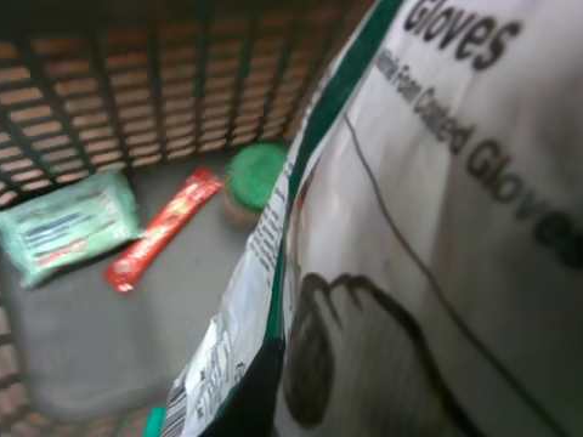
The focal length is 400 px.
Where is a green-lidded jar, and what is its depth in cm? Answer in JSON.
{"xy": [254, 176], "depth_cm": 38.1}
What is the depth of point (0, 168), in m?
0.33
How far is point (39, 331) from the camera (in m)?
0.37
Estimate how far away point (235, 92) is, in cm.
35.0
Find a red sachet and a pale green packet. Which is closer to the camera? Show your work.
Red sachet: at (162, 228), depth ~ 41.7 cm
Pale green packet: at (67, 225), depth ~ 37.1 cm
Depths: 37.1 < 41.7
Closer to the camera: pale green packet
